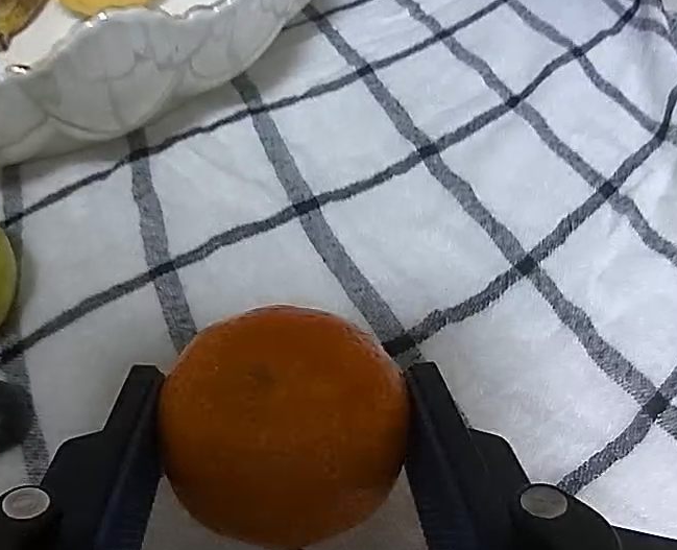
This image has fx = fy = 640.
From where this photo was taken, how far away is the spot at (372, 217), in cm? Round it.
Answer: 21
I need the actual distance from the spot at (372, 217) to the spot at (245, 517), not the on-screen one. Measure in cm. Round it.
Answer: 13
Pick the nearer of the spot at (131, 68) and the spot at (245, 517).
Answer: spot at (245, 517)
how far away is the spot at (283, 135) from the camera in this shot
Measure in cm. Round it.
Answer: 24
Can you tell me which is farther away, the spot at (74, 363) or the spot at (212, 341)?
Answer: spot at (74, 363)
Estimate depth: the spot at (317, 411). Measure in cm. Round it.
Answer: 10
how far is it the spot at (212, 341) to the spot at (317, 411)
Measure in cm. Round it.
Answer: 2
